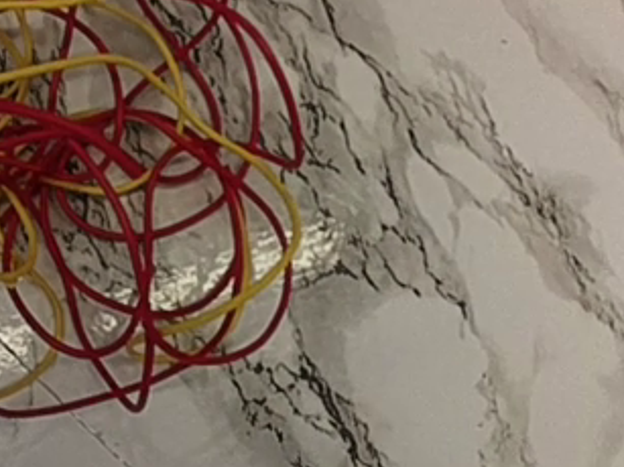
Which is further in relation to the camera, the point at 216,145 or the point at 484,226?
the point at 484,226

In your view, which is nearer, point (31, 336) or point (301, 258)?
point (31, 336)

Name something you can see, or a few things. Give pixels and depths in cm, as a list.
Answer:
- marble table (586,155): 22.8 cm

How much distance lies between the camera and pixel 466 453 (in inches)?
7.72

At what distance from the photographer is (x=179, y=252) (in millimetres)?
176

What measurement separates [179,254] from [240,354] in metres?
0.030

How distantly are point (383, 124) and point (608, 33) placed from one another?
110mm

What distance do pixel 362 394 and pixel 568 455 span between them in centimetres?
7.8

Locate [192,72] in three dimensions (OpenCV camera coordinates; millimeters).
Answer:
(-32, -43, 183)

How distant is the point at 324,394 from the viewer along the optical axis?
7.23 inches

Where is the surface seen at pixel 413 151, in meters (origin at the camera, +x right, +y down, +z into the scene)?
(0.030, -0.024, 0.204)

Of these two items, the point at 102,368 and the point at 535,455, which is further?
the point at 535,455

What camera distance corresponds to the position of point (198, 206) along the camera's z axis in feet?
0.588

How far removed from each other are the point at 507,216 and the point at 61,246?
13.1 centimetres

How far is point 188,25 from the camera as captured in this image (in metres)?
0.186

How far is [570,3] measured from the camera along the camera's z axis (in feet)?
0.780

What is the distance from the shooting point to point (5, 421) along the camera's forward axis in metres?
0.155

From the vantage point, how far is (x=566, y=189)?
0.222 metres
